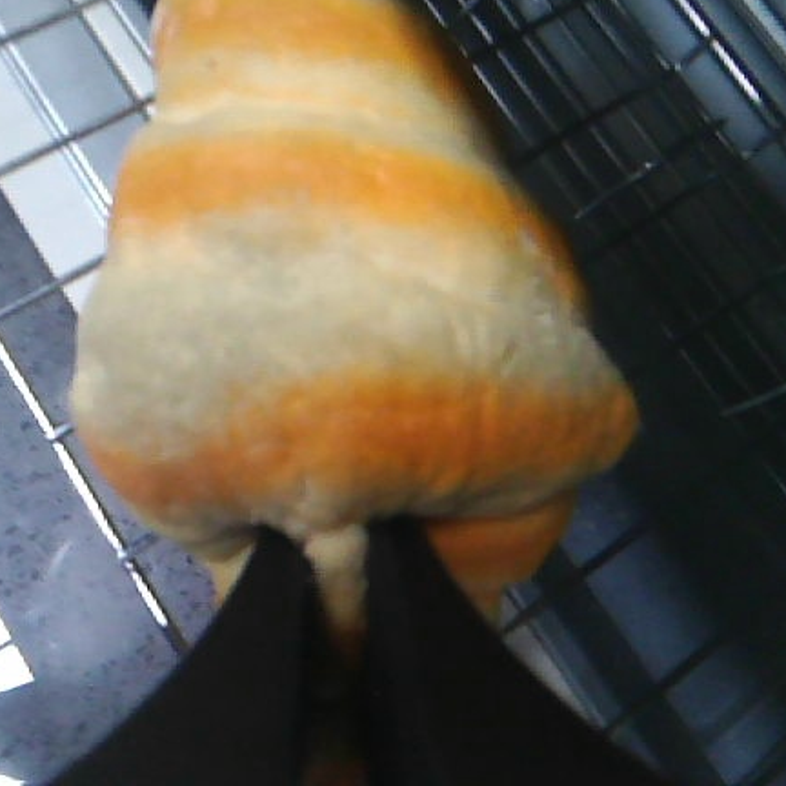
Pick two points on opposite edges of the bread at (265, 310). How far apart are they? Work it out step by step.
Actual span ≈ 7.0 cm
Endpoints: (73, 412), (514, 180)
Span in pixels = sqrt((514 - 73)^2 + (412 - 180)^2) = 498 px
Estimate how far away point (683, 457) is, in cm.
22.4
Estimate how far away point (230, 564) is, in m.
0.121
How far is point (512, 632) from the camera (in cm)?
20.0
